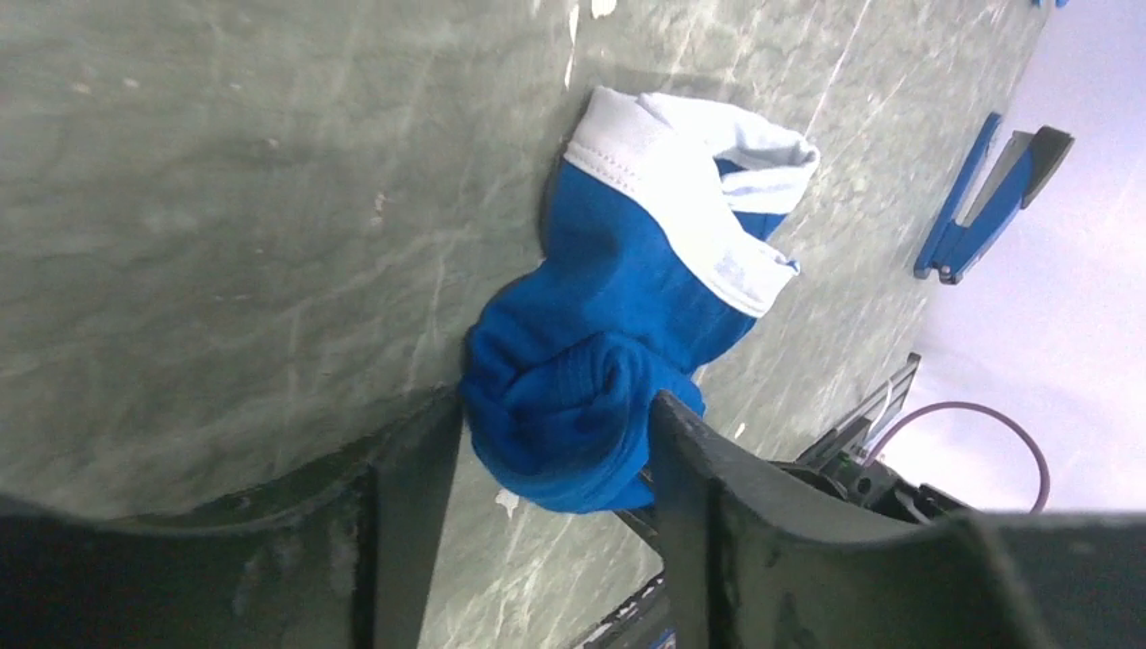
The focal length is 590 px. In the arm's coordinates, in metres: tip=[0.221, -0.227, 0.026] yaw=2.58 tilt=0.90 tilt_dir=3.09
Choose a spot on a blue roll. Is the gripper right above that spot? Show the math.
Blue roll: pixel (596, 367)
Spot straight below the gripper: (547, 396)
Error right in the picture ≈ 0.007 m
Error up in the picture ≈ 0.009 m
Picture right, in the arm's axes = (cos(yaw), sin(yaw)) = (cos(2.58), sin(2.58)) = (-0.846, 0.533)
Picture up, in the arm's axes = (-sin(yaw), cos(yaw)) = (-0.533, -0.846)
Move = error right × picture right + error up × picture up = 0.007 × (-0.846, 0.533) + 0.009 × (-0.533, -0.846) = (-0.011, -0.004) m
Target = tip + move = (0.221, -0.227) + (-0.011, -0.004) = (0.210, -0.231) m
Length of the move = √((-0.011)² + (-0.004)²) = 0.012 m
Lined up (within 0.02 m)? 0.012 < 0.02, so yes
